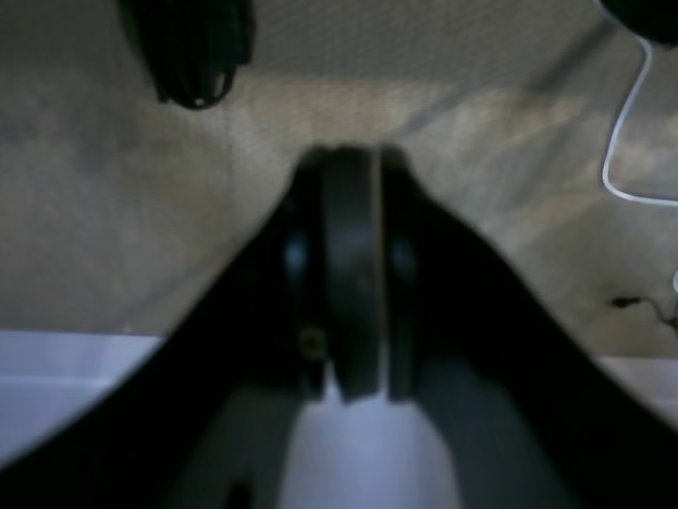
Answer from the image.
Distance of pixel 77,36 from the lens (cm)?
61.3 centimetres.
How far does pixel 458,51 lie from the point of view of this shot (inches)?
24.6 inches.
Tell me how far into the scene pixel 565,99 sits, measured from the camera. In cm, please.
67.6 centimetres.
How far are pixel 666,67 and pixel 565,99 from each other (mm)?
114 millimetres.
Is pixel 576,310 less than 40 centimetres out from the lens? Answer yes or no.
No.
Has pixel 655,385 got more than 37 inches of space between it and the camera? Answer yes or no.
Yes.
